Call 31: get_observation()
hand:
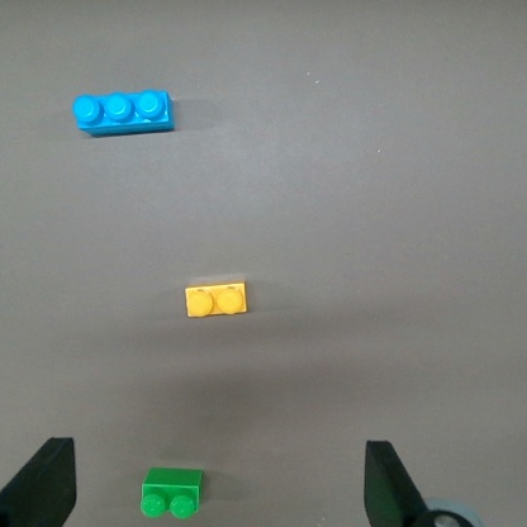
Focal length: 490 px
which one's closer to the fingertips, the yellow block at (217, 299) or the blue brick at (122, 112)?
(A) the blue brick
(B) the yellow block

(B)

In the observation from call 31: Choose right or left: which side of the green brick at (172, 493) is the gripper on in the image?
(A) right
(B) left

(A)

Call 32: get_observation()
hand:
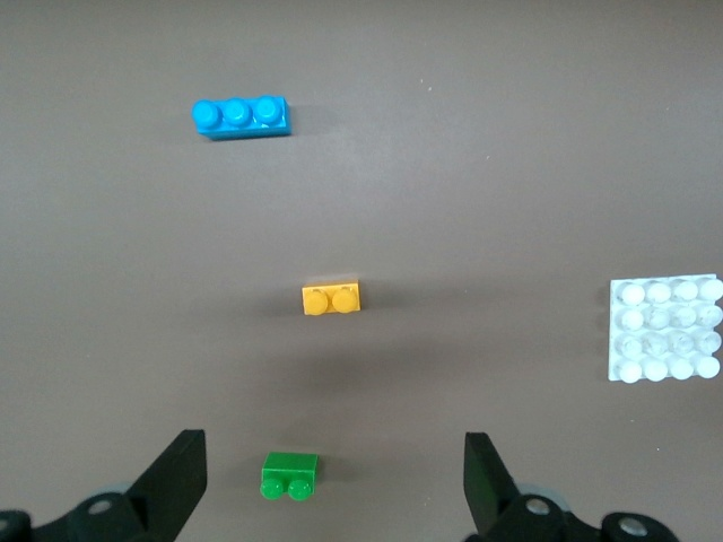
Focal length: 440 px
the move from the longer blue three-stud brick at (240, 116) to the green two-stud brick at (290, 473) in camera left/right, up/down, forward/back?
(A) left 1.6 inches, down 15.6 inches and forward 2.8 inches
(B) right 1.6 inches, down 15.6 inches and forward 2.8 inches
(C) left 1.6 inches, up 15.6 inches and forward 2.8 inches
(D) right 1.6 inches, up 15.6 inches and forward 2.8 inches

(B)

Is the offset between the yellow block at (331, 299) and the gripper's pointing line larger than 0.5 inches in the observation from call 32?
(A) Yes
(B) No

(A)

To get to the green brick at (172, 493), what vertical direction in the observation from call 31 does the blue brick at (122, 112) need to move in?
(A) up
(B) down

(B)

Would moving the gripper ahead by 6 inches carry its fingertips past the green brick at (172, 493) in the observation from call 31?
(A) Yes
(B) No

(B)

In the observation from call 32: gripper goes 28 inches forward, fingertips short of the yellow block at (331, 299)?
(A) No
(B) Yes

(A)

